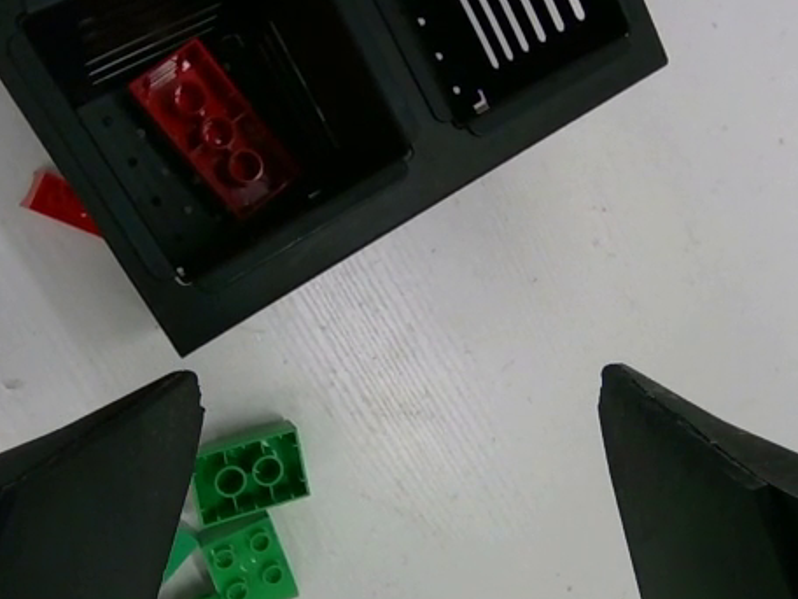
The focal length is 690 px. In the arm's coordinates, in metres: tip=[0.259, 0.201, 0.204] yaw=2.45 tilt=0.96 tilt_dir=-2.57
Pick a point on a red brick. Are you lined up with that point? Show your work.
Red brick: pixel (210, 132)
Spot straight below the gripper: (259, 345)
Error right in the picture ≈ -0.025 m
Error up in the picture ≈ 0.087 m
Picture right, in the arm's axes = (cos(yaw), sin(yaw)) = (cos(2.45), sin(2.45)) = (-0.770, 0.638)
Picture up, in the arm's axes = (-sin(yaw), cos(yaw)) = (-0.638, -0.770)
Move = error right · picture right + error up · picture up = -0.025 · (-0.770, 0.638) + 0.087 · (-0.638, -0.770) = (-0.036, -0.083) m
Target = tip + move = (0.259, 0.201) + (-0.036, -0.083) = (0.223, 0.118) m
Length of the move = √((-0.036)² + (-0.083)²) = 0.090 m
Lined up (within 0.02 m)? 0.090 ≥ 0.02, so no
